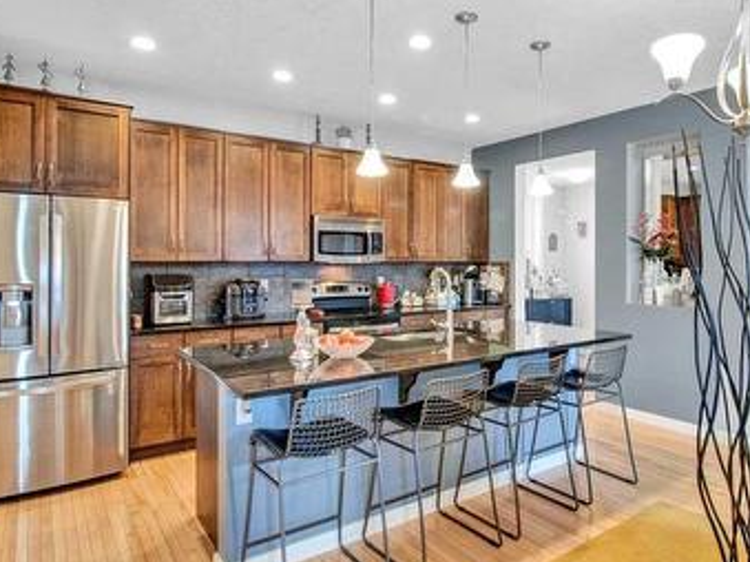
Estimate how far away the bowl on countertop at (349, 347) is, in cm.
260.5
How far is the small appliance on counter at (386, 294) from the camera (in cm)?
530.5
